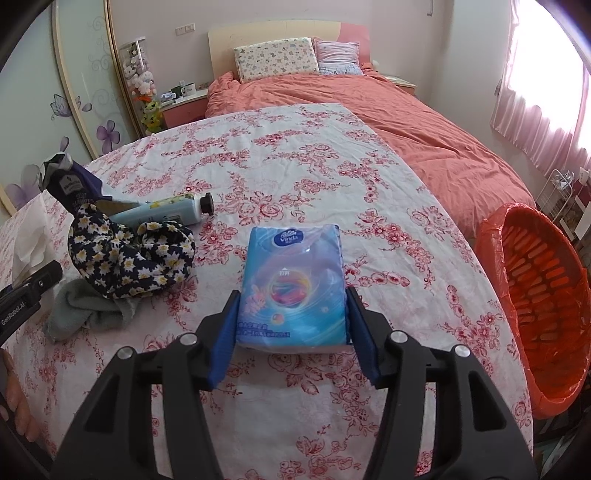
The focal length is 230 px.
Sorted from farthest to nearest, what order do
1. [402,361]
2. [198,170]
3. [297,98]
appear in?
[297,98] > [198,170] > [402,361]

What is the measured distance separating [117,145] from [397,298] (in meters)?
2.144

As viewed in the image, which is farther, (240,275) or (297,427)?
(240,275)

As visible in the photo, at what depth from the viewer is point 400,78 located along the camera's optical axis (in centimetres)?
193.0

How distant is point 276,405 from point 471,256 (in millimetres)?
173

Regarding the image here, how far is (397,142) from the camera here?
2.542ft

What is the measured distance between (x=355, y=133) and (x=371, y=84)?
164.3 cm

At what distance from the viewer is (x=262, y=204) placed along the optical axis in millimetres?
178

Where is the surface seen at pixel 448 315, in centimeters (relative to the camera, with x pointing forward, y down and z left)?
(11.5, 4.7, -9.9)

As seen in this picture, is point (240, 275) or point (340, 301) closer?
point (340, 301)

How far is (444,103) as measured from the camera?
78.36 inches

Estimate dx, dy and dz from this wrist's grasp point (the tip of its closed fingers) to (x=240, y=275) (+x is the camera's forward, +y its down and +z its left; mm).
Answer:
(9, -15, 35)

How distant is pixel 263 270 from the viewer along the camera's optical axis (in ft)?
0.384

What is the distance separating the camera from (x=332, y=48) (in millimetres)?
1474

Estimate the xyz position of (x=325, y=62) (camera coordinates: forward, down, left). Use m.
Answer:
(1.518, -1.559, -0.274)

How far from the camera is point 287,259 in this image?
12.0cm

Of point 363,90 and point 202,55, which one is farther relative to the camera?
point 202,55

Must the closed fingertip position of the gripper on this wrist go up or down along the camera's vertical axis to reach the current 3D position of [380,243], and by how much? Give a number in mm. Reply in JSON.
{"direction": "up", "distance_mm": 35}

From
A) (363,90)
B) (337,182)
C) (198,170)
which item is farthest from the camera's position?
(363,90)

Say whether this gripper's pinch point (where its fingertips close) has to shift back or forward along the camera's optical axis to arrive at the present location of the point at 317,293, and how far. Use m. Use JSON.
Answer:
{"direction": "back", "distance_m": 0.021}

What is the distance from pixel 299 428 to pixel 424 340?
0.084m

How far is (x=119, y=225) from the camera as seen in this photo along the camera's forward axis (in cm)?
12.5

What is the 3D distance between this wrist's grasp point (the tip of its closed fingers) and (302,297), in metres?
0.024

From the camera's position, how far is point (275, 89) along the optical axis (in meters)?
1.255

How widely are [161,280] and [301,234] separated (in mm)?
87

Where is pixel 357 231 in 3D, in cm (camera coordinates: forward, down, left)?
(15.8, -0.7, -4.5)

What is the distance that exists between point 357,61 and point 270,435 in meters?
2.412
